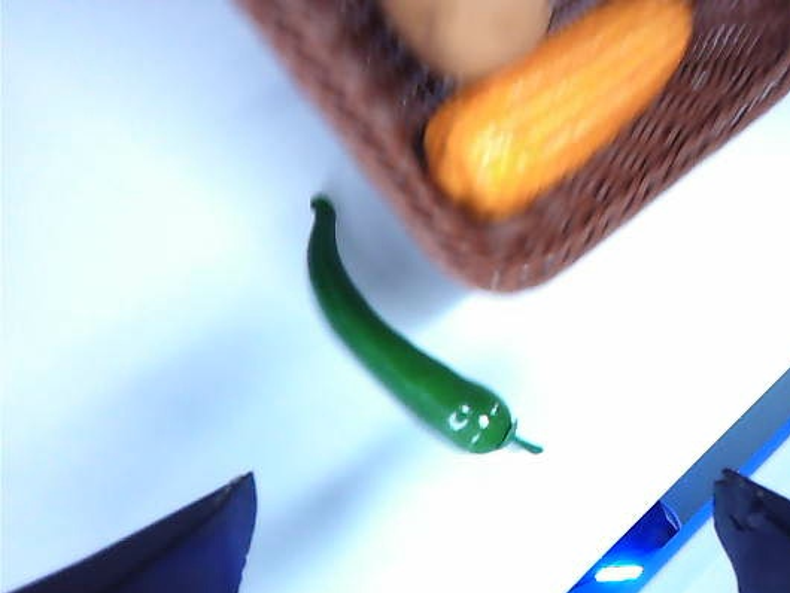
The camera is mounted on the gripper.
### Poking the basket @ x=596, y=224 so it moves away from the image's vertical centre line: right or left side?
(A) right
(B) left
(B) left

### If a tool sits on the right side of the cucumber in the camera's view and pushes it sideways, will the cucumber move away from the gripper?
(A) no
(B) yes
(B) yes

### To protect a centred gripper from the basket @ x=596, y=224, on which side should a bumper pad go, right or left?
(A) left
(B) right
(B) right

